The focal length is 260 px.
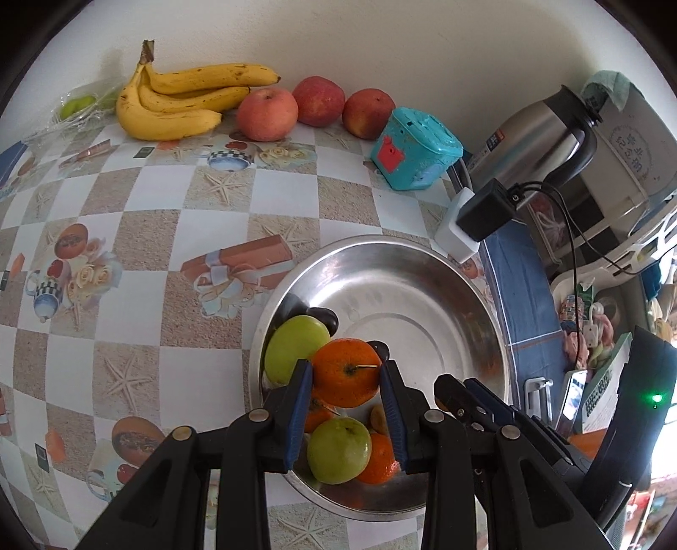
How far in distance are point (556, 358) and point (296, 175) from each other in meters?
0.459

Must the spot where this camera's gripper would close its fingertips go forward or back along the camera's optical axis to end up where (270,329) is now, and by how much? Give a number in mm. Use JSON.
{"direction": "forward", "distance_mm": 29}

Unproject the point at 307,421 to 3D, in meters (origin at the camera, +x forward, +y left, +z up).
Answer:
(0.147, 0.022, -0.076)

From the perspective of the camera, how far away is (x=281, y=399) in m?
0.089

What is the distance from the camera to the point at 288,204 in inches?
9.12

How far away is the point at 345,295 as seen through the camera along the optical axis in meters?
0.216

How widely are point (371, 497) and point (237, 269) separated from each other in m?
0.205

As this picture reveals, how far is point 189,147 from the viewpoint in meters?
0.218

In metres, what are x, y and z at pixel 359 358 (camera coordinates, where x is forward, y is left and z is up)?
(0.121, -0.008, -0.029)

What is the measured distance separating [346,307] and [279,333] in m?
0.077

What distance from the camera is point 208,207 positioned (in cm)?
20.2

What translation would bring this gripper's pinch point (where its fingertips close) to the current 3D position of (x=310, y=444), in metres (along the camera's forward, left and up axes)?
(0.003, 0.018, -0.050)

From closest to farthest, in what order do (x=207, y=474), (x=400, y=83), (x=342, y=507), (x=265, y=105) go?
(x=207, y=474)
(x=342, y=507)
(x=265, y=105)
(x=400, y=83)

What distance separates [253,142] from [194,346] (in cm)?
23.2

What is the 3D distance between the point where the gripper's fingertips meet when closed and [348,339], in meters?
0.014

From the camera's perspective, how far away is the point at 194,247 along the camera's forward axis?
18.7 centimetres

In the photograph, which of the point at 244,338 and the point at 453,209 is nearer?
the point at 244,338

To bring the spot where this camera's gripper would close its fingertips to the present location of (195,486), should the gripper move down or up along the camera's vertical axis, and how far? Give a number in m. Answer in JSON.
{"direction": "down", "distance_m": 0.019}

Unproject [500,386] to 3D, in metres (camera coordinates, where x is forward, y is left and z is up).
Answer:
(0.207, -0.152, -0.086)

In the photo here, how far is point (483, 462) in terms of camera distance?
2.47 inches

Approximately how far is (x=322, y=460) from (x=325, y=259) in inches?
5.34

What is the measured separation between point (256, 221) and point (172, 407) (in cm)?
16.7

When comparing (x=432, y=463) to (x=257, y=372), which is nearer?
(x=432, y=463)

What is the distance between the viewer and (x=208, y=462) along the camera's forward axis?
62 mm

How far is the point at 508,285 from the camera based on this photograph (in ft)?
1.020

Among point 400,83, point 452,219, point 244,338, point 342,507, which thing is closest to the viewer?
point 342,507

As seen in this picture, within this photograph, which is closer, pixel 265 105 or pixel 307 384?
pixel 307 384
